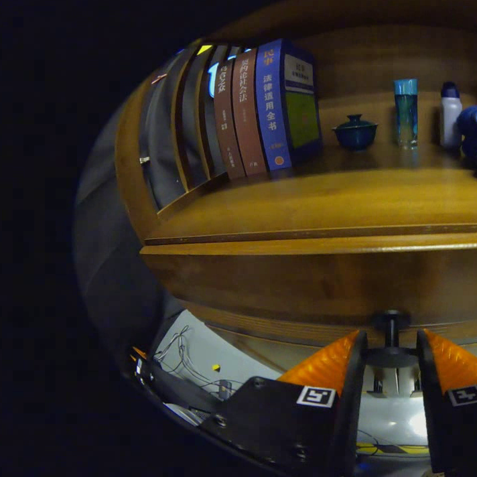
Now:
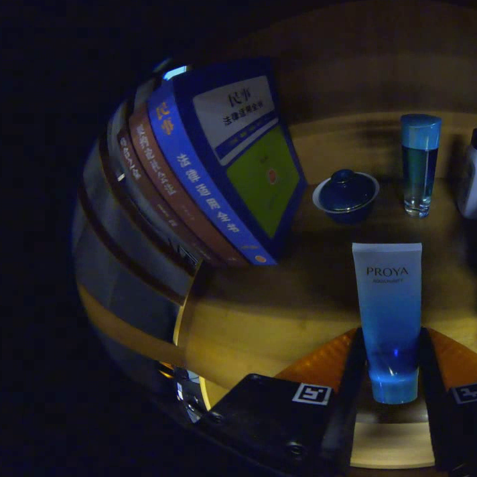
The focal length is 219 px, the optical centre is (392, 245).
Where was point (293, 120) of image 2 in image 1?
[322, 96]
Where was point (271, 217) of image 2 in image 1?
[297, 138]
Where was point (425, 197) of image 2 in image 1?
[414, 132]
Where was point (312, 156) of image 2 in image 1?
[330, 124]
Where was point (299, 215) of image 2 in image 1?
[314, 157]
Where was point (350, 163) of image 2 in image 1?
hidden
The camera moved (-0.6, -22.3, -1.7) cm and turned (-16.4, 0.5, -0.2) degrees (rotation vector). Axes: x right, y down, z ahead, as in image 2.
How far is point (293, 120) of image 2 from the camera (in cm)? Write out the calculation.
Match in image 1: (322, 96)
Lens distortion: too large to triangulate
Depth by eye ≈ 23.5 cm
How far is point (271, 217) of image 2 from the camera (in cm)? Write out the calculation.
Match in image 1: (297, 138)
Lens distortion: too large to triangulate
Depth by eye ≈ 23.0 cm
